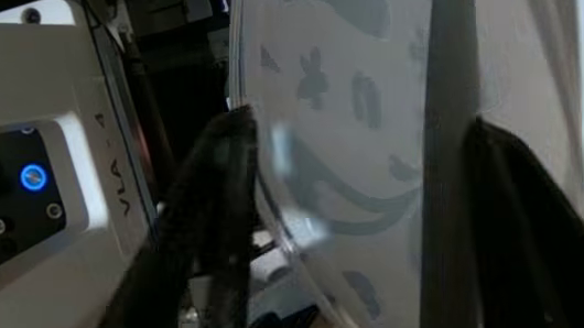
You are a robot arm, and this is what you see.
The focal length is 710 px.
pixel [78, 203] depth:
38.9cm
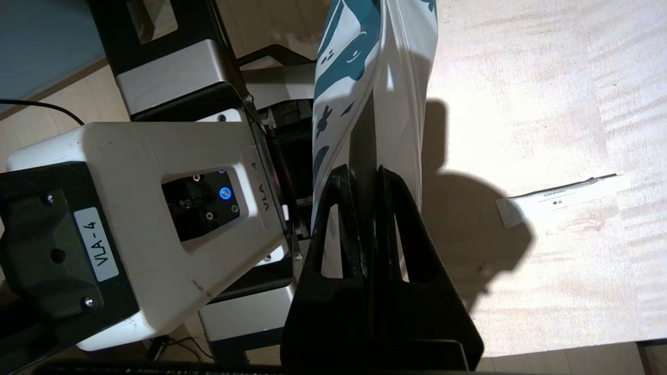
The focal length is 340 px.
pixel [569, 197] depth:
21.0cm
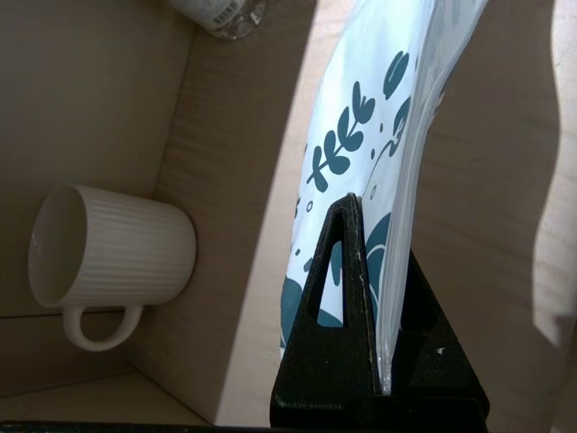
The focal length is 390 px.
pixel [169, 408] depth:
32.4cm
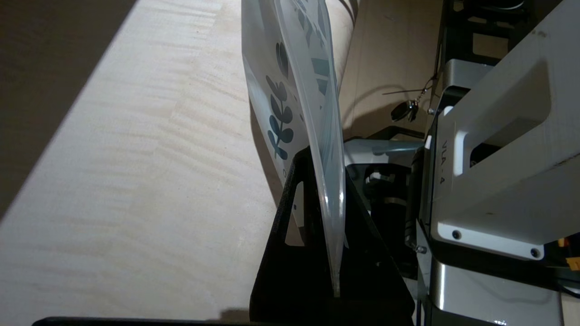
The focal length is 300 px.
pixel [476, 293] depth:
33.8cm
